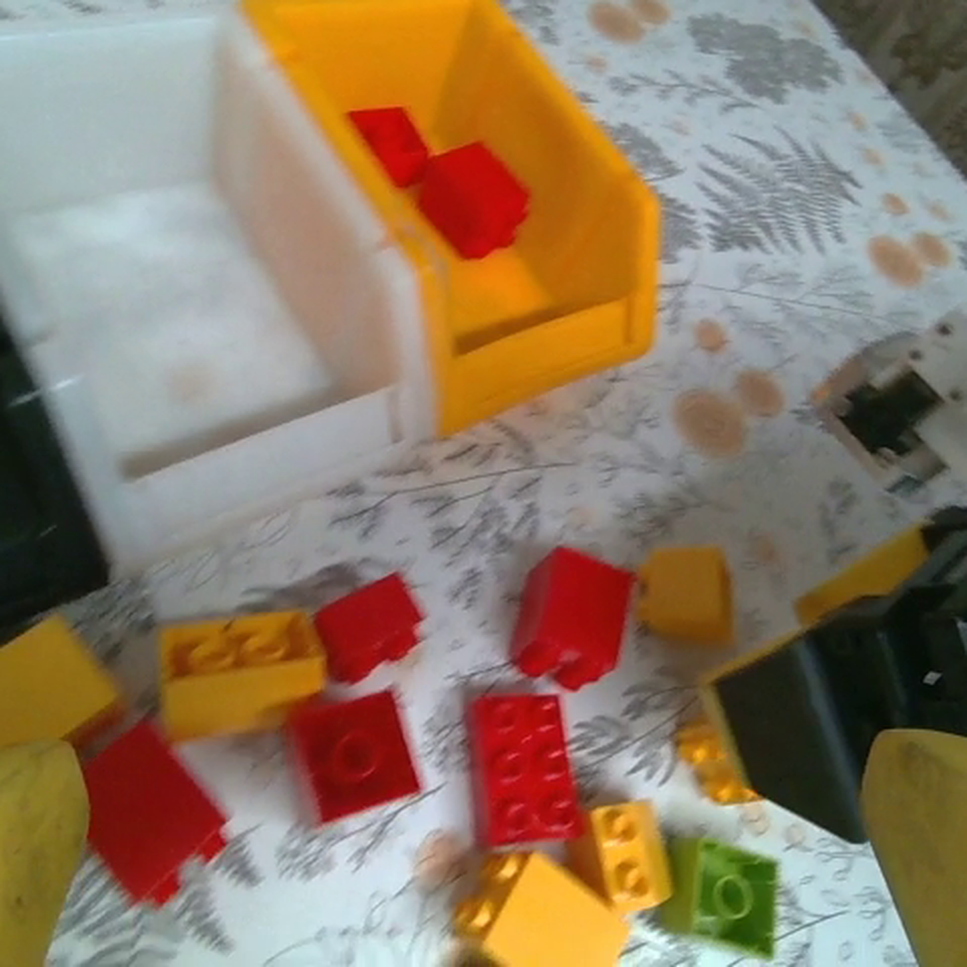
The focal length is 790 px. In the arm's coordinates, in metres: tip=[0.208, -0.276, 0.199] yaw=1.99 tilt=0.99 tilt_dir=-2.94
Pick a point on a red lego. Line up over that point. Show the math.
Red lego: at (154, 820)
Spot straight below the gripper: (287, 862)
Offset right in the picture ~ -0.040 m
Offset up in the picture ~ 0.008 m
Picture right, in the arm's axes = (cos(yaw), sin(yaw)) = (cos(1.99), sin(1.99)) = (-0.407, 0.913)
Picture up, in the arm's axes = (-sin(yaw), cos(yaw)) = (-0.913, -0.407)
Move = offset right * picture right + offset up * picture up = -0.040 * (-0.407, 0.913) + 0.008 * (-0.913, -0.407) = (0.009, -0.040) m
New position = tip + move = (0.208, -0.276) + (0.009, -0.040) = (0.217, -0.316) m
Distance to move = sqrt(0.009**2 + (-0.040)**2) = 0.041 m
Lined up to begin with (within 0.02 m)? 0.041 >= 0.02, so no
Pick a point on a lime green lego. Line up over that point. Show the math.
Lime green lego: at (726, 885)
Spot straight below the gripper: (287, 862)
Offset right in the picture ~ 0.147 m
Offset up in the picture ~ -0.006 m
Picture right, in the arm's axes = (cos(yaw), sin(yaw)) = (cos(1.99), sin(1.99)) = (-0.407, 0.913)
Picture up, in the arm's axes = (-sin(yaw), cos(yaw)) = (-0.913, -0.407)
Move = offset right * picture right + offset up * picture up = 0.147 * (-0.407, 0.913) + (-0.006) * (-0.913, -0.407) = (-0.054, 0.137) m
New position = tip + move = (0.208, -0.276) + (-0.054, 0.137) = (0.154, -0.139) m
Distance to move = sqrt((-0.054)**2 + 0.137**2) = 0.147 m
Lined up to begin with (within 0.02 m)? 0.147 >= 0.02, so no
